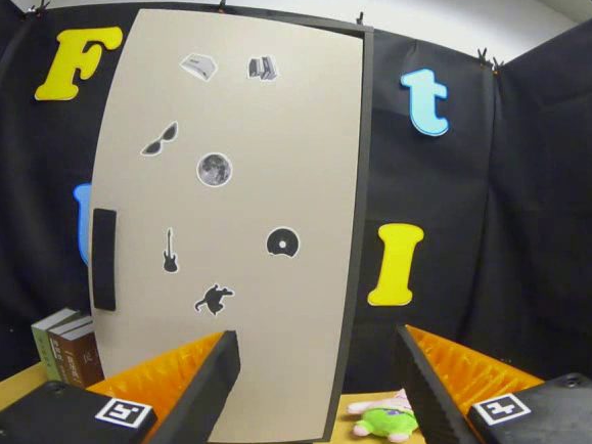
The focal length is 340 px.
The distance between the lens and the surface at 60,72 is 78.2 cm.
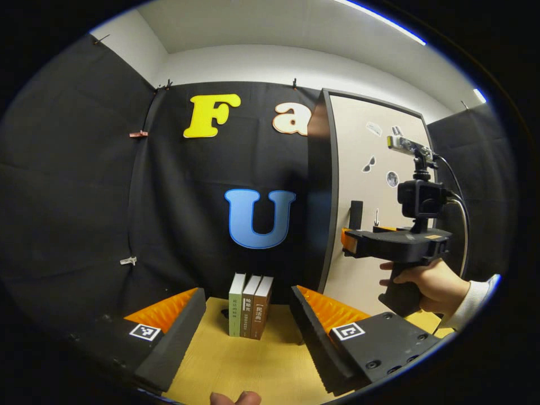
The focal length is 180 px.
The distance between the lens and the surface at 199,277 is 80.5 cm.
